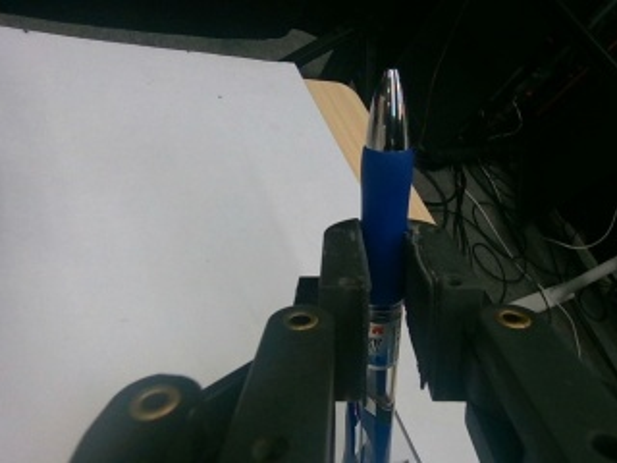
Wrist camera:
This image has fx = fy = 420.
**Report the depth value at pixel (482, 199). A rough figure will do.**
The depth is 168 cm.

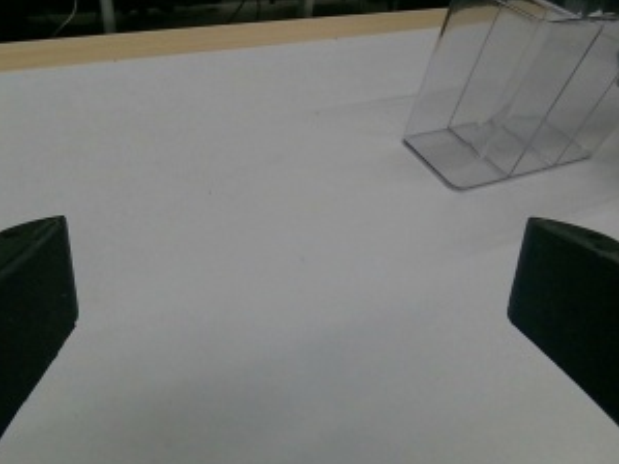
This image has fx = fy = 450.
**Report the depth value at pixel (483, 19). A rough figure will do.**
The depth is 24 cm.

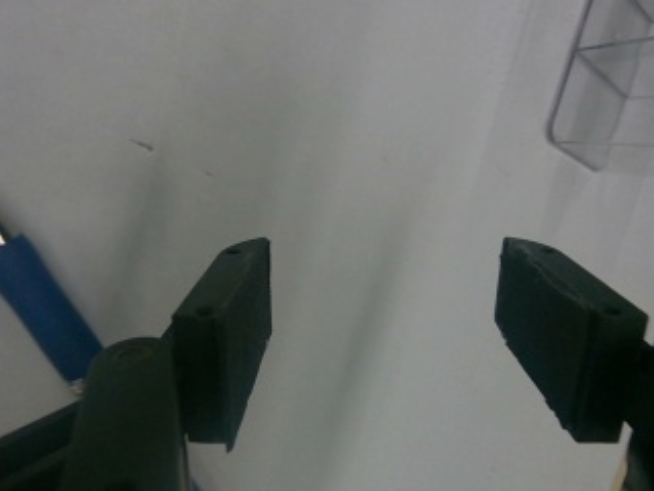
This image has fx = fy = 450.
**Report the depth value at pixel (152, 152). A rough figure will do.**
The depth is 13 cm.

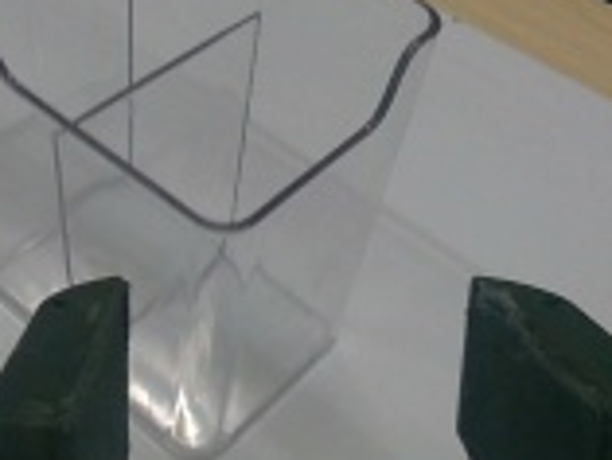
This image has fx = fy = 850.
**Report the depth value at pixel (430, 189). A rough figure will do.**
The depth is 28 cm.

